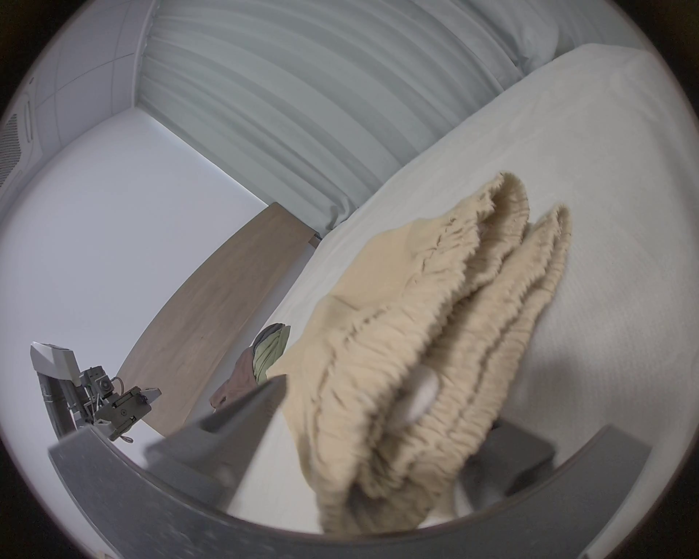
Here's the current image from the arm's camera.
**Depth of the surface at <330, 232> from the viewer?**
129.5 centimetres

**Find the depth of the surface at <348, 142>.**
84.2 centimetres

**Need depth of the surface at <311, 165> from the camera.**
103.0 centimetres

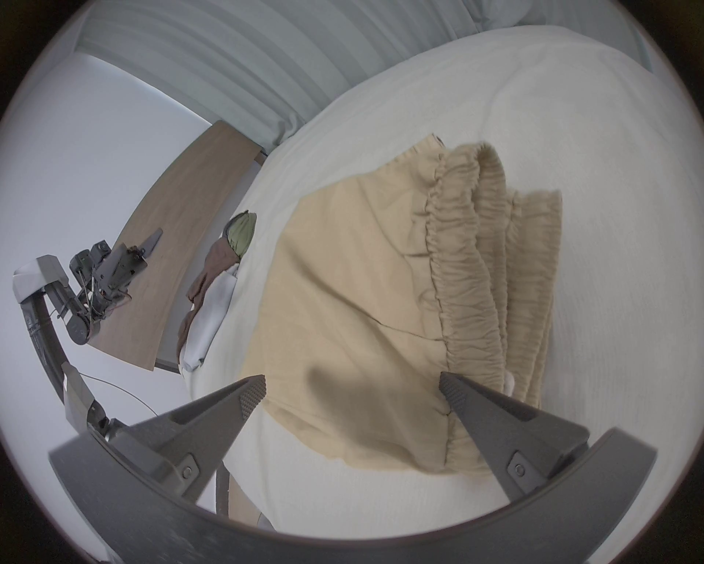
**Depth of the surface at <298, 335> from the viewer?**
14.5 centimetres

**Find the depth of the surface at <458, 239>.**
8.4 centimetres

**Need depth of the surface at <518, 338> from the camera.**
7.8 centimetres

